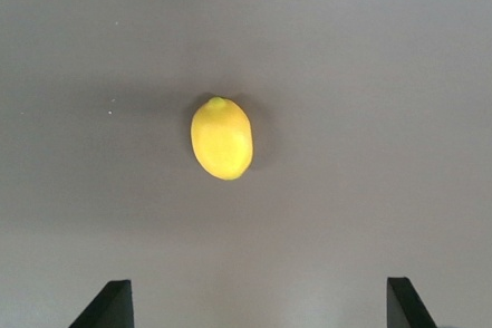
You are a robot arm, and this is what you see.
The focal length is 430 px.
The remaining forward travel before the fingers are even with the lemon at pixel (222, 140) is 10.6 inches.
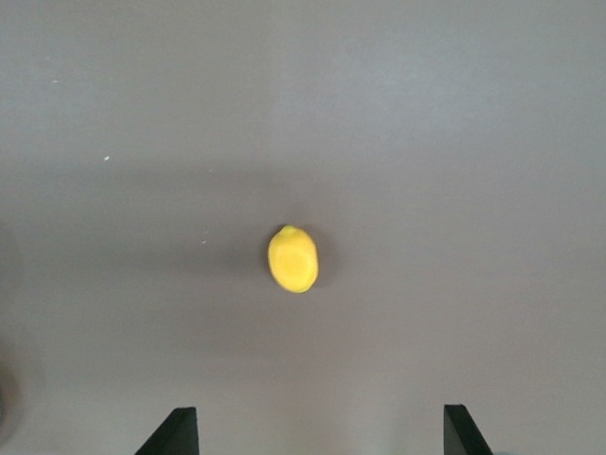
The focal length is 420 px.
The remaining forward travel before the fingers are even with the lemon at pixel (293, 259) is 14.6 inches.
